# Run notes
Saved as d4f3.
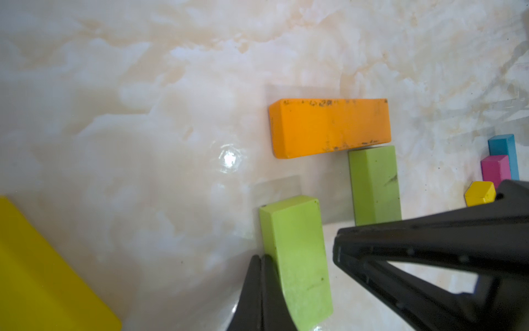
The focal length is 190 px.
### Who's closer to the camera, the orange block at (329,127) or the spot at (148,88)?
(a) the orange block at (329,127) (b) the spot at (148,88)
b

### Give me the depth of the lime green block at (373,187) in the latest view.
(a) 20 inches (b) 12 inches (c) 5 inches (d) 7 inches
c

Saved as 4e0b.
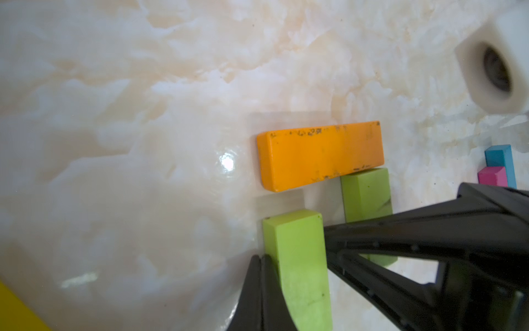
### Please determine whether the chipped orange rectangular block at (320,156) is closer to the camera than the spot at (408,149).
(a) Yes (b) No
a

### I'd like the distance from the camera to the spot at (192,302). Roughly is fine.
3 inches

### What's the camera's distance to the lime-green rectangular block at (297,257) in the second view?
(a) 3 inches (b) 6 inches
a

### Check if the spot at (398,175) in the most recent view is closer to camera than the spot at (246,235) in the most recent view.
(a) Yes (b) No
b

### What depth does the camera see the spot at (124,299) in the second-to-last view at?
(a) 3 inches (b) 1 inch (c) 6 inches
a

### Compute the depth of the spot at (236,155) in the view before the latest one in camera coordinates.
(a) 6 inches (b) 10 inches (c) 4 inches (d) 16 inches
c

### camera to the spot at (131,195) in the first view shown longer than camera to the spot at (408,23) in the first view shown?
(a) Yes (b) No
b

